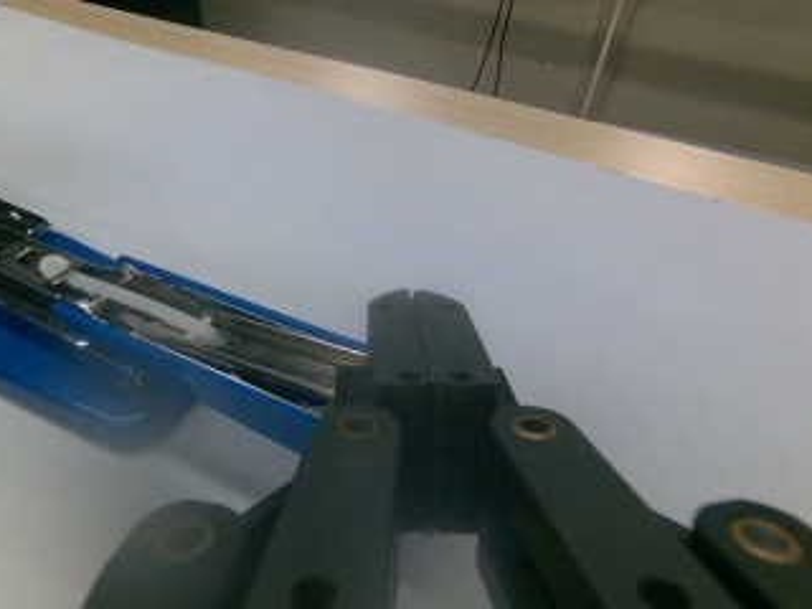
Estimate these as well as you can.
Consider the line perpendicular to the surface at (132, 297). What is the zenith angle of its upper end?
Around 4 degrees.

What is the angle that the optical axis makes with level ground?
Around 43 degrees.

